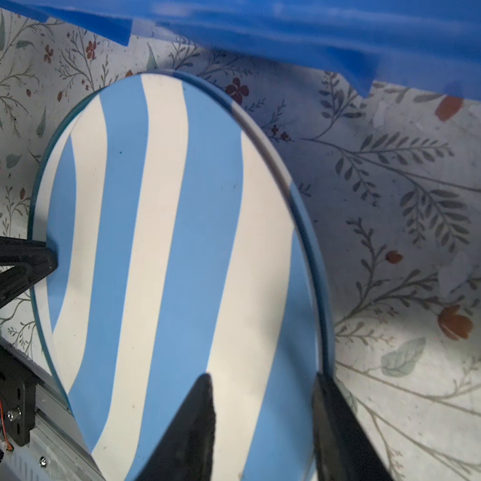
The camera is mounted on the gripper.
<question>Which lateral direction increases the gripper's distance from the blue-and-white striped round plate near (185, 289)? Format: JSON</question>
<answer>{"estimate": "right"}</answer>
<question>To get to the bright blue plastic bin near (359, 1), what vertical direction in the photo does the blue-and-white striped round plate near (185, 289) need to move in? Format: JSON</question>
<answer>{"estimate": "up"}</answer>
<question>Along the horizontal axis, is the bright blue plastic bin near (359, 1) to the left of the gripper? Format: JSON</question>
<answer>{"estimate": false}</answer>
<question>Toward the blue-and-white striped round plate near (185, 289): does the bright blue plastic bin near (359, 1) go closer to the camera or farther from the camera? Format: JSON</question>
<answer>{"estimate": "farther"}</answer>
